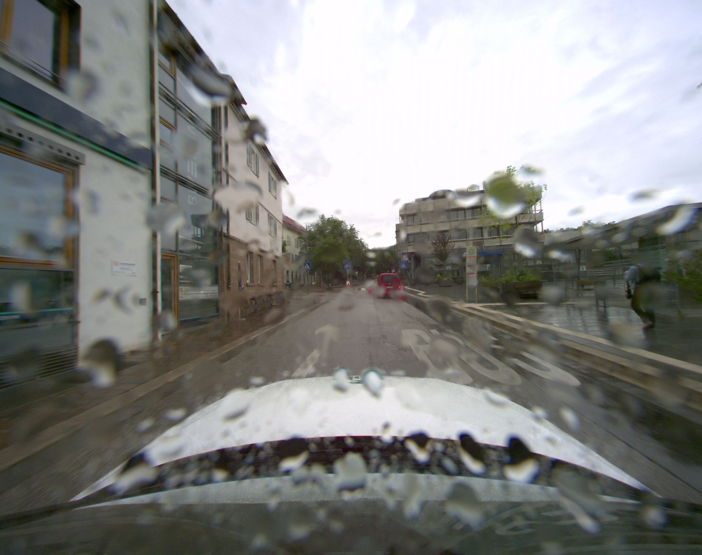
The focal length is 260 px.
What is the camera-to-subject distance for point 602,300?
11.1 metres

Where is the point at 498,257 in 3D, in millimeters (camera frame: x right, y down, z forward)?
(21219, -2694, 39175)

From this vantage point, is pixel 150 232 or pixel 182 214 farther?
pixel 182 214

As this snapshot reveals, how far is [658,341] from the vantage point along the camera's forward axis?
5391 mm

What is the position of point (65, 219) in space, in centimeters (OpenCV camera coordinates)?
(-542, -103, 490)

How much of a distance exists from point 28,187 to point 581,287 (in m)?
19.3

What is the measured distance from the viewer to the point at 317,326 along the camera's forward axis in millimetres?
8355

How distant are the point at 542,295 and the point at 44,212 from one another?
18.3 metres

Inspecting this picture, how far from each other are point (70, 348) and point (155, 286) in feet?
6.07

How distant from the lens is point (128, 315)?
5.62 meters

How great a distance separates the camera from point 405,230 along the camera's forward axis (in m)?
46.9

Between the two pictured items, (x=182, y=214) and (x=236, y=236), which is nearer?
(x=182, y=214)

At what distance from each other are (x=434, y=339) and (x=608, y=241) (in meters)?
10.5

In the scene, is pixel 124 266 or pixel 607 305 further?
pixel 607 305

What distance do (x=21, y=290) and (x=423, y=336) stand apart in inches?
307

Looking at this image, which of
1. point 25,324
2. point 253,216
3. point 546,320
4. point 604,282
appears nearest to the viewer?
point 25,324

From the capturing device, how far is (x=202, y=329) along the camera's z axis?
8.32 meters

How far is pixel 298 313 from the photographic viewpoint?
11.2 m

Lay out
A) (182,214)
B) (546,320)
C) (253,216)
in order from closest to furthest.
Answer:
(546,320) < (182,214) < (253,216)

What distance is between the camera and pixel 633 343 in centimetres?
486

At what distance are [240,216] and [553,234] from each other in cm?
9209

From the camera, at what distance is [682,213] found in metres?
7.21

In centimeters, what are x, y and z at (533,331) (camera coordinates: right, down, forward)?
(434, 133, 640)
